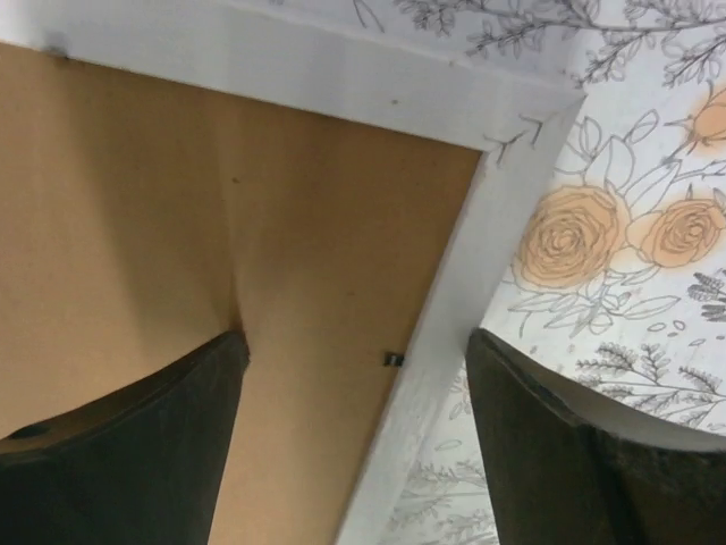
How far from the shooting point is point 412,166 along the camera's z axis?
14.2cm

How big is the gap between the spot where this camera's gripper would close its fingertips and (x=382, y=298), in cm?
2.2

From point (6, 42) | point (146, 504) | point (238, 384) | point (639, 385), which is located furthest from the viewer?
point (639, 385)

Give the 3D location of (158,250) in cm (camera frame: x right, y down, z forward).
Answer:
(-6.2, -0.7, 14.7)

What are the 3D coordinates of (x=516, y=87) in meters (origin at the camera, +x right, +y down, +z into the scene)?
(0.042, -0.051, 0.136)

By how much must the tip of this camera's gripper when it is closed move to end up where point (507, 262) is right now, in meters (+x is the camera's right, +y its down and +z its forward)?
(0.052, -0.023, 0.015)

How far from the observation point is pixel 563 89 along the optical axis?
0.451 ft

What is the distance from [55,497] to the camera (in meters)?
0.057

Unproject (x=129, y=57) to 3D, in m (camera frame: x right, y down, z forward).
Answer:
(-0.058, -0.053, 0.120)

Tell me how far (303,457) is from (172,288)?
92 mm

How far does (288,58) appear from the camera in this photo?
124 mm

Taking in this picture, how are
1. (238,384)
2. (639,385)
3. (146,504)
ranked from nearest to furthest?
(146,504) → (238,384) → (639,385)

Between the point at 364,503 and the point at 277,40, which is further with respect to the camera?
the point at 364,503

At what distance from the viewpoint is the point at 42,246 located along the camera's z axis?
0.143 m

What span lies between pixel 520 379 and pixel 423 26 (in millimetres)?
90

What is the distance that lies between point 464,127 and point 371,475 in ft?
0.491

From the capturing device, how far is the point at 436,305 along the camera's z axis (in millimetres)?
168

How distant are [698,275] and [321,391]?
0.467 ft

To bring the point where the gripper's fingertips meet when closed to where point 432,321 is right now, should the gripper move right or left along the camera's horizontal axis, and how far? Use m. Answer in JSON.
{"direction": "right", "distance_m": 0.028}

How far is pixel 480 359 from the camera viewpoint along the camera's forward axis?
5.12 inches

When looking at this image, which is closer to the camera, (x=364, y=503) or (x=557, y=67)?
(x=557, y=67)

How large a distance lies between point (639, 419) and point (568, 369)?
0.123m

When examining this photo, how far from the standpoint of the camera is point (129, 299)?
15.5cm

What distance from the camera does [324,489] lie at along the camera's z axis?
214 millimetres

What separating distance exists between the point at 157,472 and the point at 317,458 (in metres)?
0.124

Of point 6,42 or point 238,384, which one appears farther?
point 238,384

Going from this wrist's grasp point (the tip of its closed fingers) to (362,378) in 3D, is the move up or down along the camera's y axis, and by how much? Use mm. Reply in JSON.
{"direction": "down", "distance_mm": 19}
